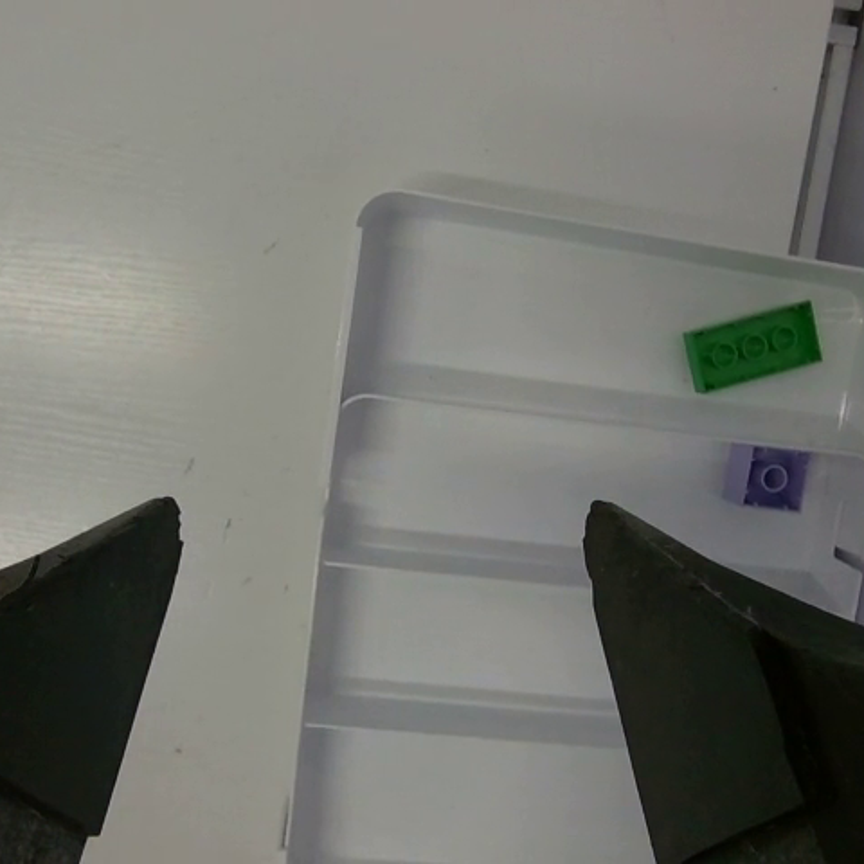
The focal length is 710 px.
1. Would turning the camera left swing it toward or away from the lilac brick near column 764, row 476?
Away from
2. If the photo were flipped upside down, which of the small green brick near column 769, row 342 or the lilac brick near column 764, row 476 would end up nearer the top edge?
The lilac brick
3. Relative to the lilac brick near column 764, row 476, is steering to the left a move away from or toward it?
Away from
